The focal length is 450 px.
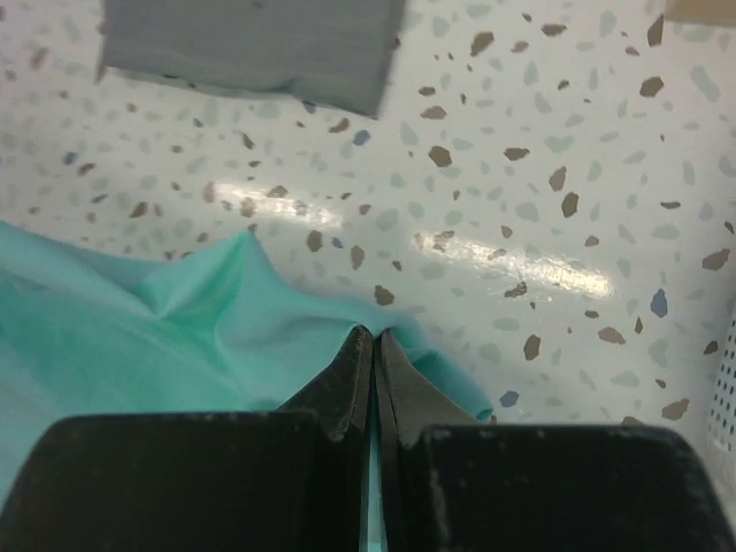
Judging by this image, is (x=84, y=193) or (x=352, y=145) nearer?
(x=352, y=145)

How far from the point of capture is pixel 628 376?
0.35 metres

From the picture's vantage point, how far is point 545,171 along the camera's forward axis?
369 mm

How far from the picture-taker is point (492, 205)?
1.230ft

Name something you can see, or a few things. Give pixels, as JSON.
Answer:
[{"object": "shirt", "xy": [160, 334]}]

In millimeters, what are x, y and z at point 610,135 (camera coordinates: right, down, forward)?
(188, -119, 361)

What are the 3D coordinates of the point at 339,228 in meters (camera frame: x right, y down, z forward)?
(-0.033, -0.048, 0.396)

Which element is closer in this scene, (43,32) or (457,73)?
(457,73)

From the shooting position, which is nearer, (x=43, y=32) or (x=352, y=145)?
(x=352, y=145)

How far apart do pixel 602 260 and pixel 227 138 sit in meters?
0.34

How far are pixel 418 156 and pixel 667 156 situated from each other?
0.20m

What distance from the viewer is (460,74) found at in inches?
15.08

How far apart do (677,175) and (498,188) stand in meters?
0.14

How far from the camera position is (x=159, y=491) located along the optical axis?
0.03 metres

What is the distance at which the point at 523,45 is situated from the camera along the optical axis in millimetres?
375

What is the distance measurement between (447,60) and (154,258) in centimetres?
32.0

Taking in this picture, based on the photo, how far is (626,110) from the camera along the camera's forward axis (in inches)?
14.17

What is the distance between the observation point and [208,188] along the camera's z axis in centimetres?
41.8
